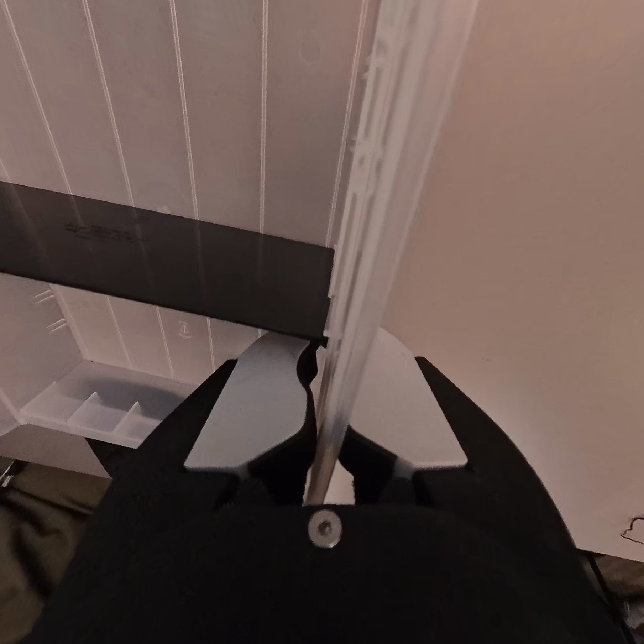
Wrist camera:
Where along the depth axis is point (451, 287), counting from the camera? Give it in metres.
0.151 m
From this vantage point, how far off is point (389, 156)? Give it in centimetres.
8.4 cm
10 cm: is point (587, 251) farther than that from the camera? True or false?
True
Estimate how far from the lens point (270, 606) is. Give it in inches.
1.6 in
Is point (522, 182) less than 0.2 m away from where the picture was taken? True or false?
True
